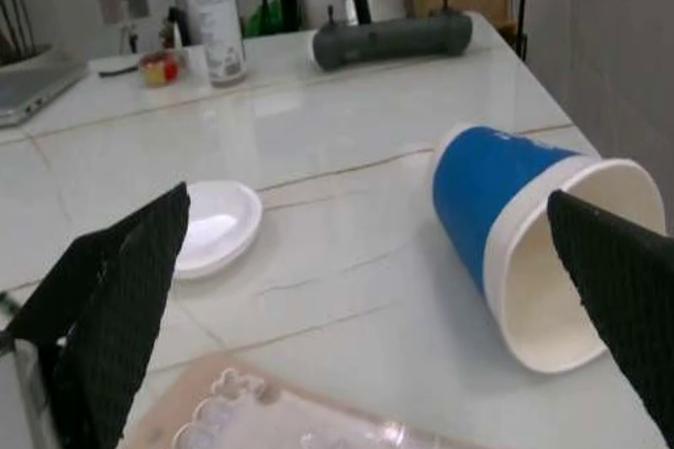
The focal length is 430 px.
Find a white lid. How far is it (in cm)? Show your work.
Position in the image: (212, 223)
Opposite edges: (213, 272), (228, 180)
Span in the image = √((228 − 213)² + (272 − 180)²) = 93 px
Actual span ≈ 7.5 cm
Depth = focal length × actual span ÷ span in the image = 430 × 7.5 ÷ 93 = 34.7 cm
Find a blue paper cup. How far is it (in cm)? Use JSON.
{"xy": [523, 218], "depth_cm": 20.6}
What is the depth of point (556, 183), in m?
0.21
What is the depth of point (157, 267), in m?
0.10
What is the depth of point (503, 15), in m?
1.98
